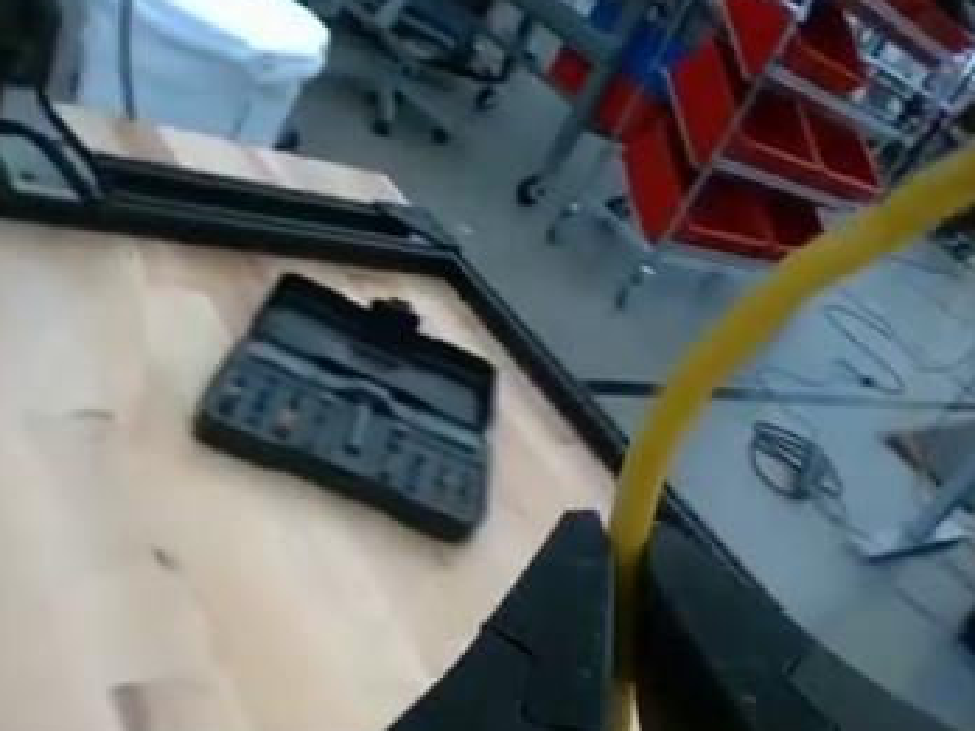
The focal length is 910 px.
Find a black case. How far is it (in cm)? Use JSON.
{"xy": [348, 399], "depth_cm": 50.6}
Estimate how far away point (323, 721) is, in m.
0.354
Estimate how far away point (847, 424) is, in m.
3.308
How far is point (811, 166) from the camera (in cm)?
324.6
